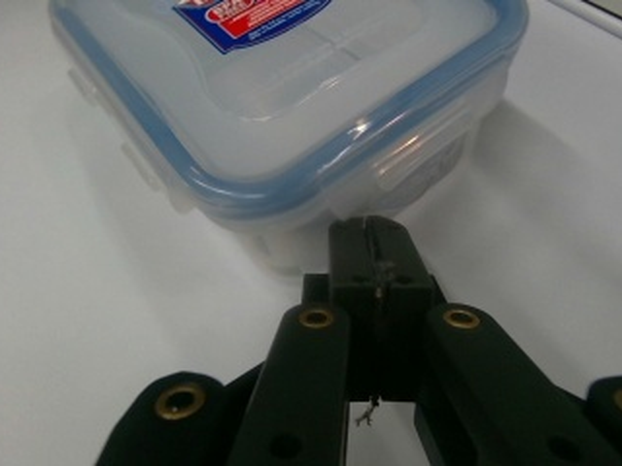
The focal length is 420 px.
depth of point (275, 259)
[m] The depth is 0.120 m.
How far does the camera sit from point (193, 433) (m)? It's roughly 0.036 m from the lens.
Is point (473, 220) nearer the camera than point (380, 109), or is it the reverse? Point (380, 109) sits closer.
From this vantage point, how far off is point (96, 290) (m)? Roughly 0.134 m from the viewpoint.
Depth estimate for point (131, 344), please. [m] Close to 0.122 m.
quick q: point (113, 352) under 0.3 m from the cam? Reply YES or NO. YES
